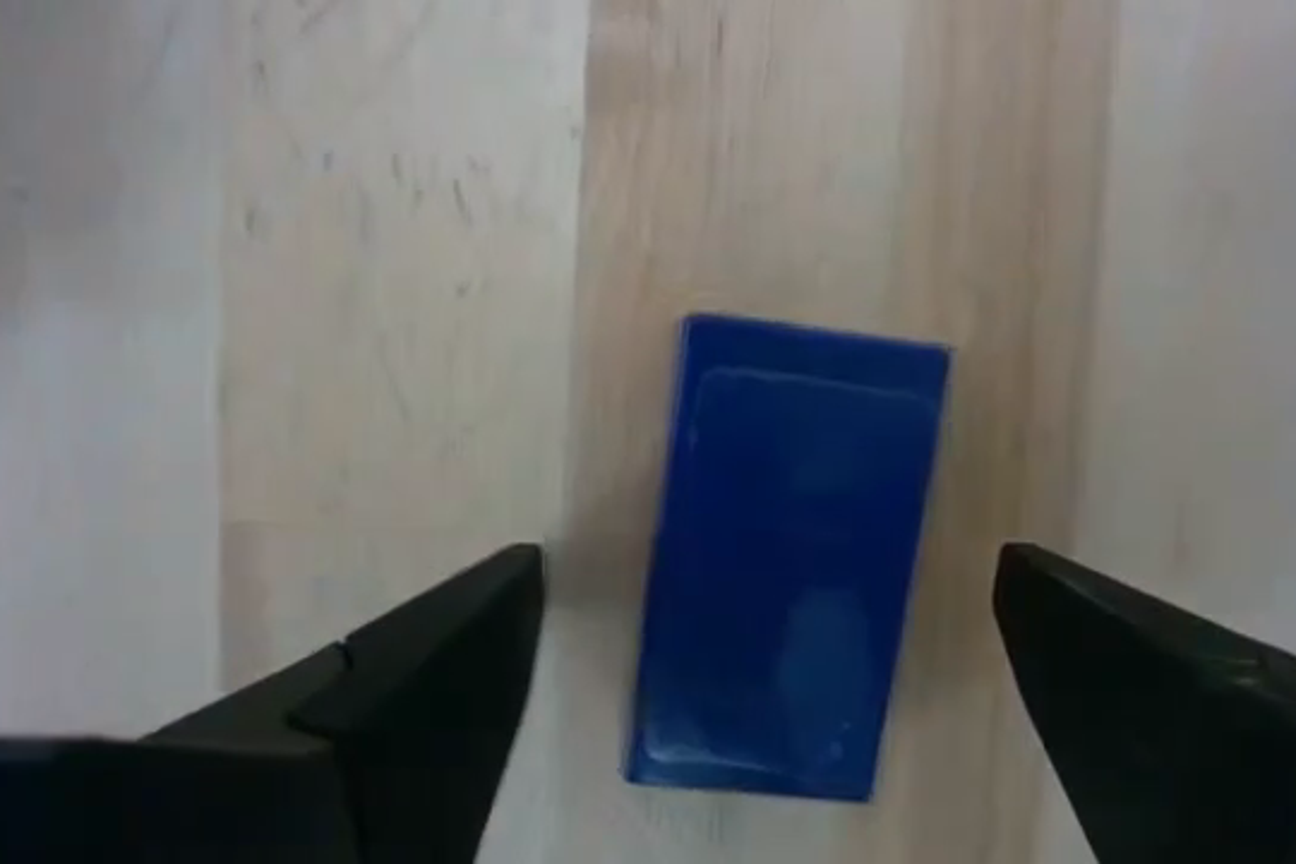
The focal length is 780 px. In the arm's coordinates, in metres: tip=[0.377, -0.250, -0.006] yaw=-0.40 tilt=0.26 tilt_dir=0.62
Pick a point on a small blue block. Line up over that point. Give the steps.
Small blue block: pixel (807, 409)
Spot straight below the gripper: (777, 574)
Error right in the picture ≈ 0.002 m
Error up in the picture ≈ 0.025 m
Picture right, in the arm's axes = (cos(yaw), sin(yaw)) = (cos(-0.40), sin(-0.40)) = (0.921, -0.389)
Picture up, in the arm's axes = (-sin(yaw), cos(yaw)) = (0.389, 0.921)
Move = error right · picture right + error up · picture up = 0.002 · (0.921, -0.389) + 0.025 · (0.389, 0.921) = (0.012, 0.022) m
Target = tip + move = (0.377, -0.250) + (0.012, 0.022) = (0.389, -0.228) m
Length of the move = √(0.012² + 0.022²) = 0.025 m
Lined up before moving (within 0.02 m)? 0.025 ≥ 0.02, so no
